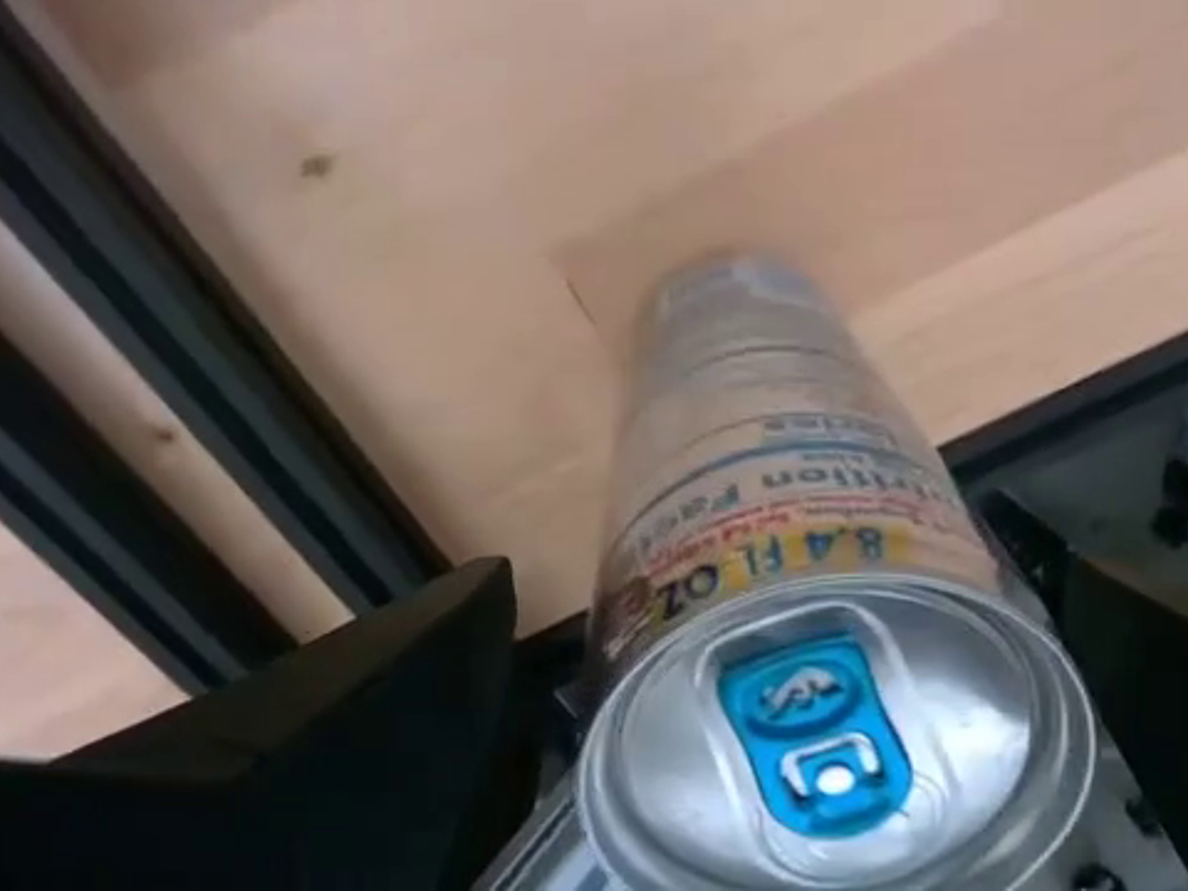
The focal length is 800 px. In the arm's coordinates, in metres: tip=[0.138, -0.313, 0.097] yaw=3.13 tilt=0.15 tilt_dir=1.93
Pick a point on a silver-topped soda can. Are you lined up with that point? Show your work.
Silver-topped soda can: pixel (840, 743)
Going straight down, the gripper lands at: (786, 592)
Gap right in the image ≈ 0.001 m
Gap up in the image ≈ 0.005 m (as if seen from straight overhead; perspective puts the point's pixel below the landing spot)
Image right, in the arm's axes = (cos(yaw), sin(yaw)) = (cos(3.13), sin(3.13)) = (-1.000, 0.012)
Image up, in the arm's axes = (-sin(yaw), cos(yaw)) = (-0.012, -1.000)
Move = gap right * image right + gap up * image up = 0.001 * (-1.000, 0.012) + 0.005 * (-0.012, -1.000) = (-0.001, -0.005) m
Target = tip + move = (0.138, -0.313) + (-0.001, -0.005) = (0.137, -0.318) m
Distance to move = sqrt((-0.001)^2 + (-0.005)^2) = 0.005 m
Lined up (within 0.02 m)? 0.005 < 0.02, so yes
